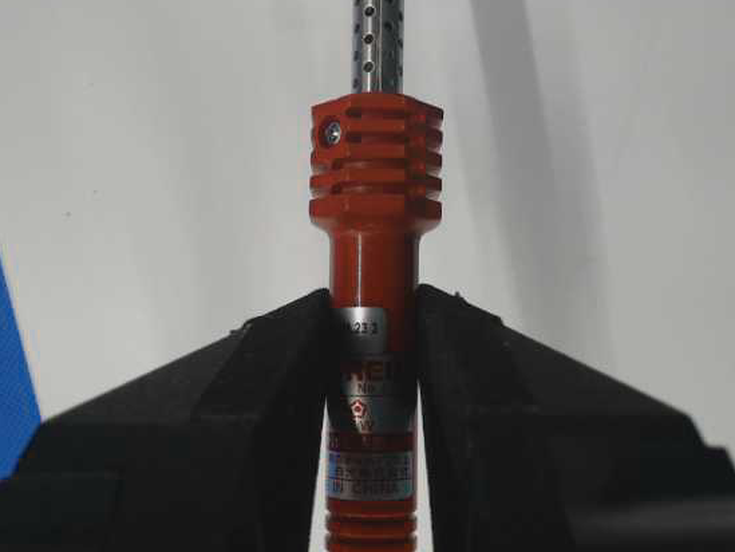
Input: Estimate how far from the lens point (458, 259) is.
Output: Roughly 22.5 centimetres.
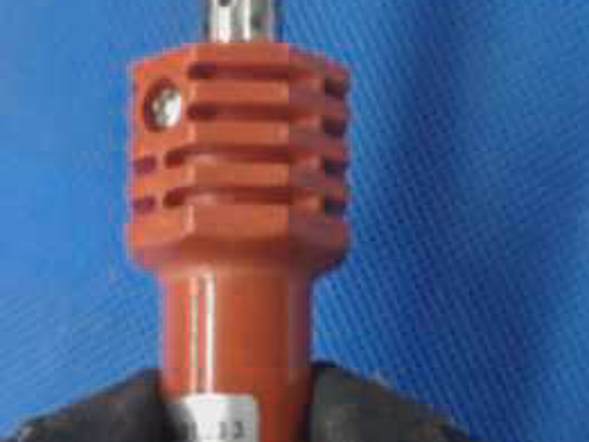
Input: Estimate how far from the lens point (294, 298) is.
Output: Roughly 15.6 centimetres.
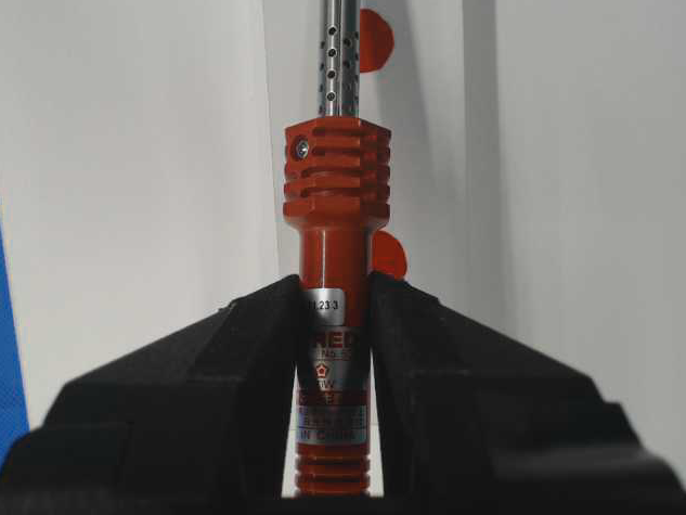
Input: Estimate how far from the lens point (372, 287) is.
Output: Roughly 15.2 centimetres.
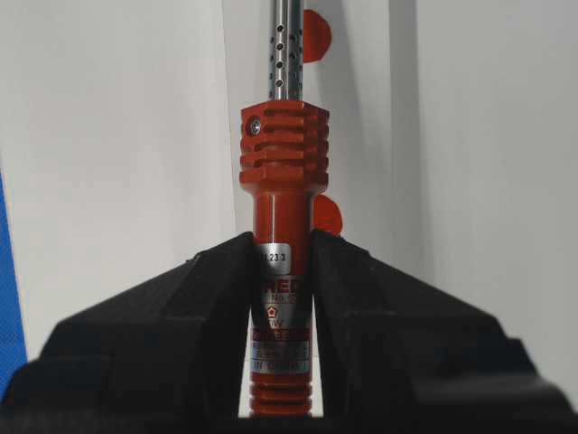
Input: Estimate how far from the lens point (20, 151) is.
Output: Roughly 21.9 centimetres.
